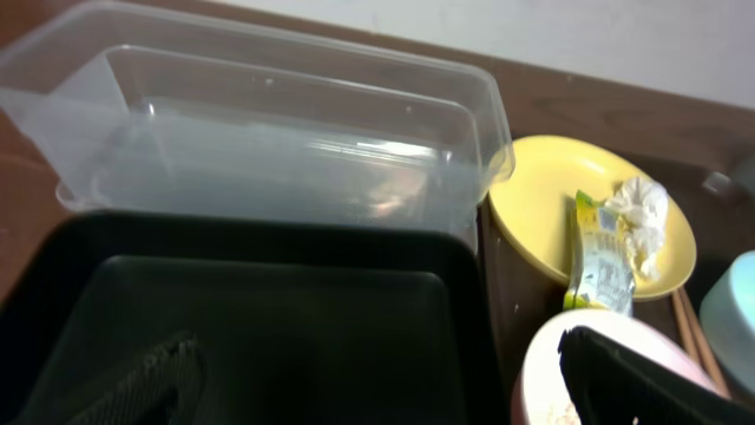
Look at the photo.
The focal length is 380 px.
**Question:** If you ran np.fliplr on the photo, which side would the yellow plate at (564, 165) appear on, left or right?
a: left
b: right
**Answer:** a

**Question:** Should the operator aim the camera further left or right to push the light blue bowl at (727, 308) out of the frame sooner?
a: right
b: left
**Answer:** b

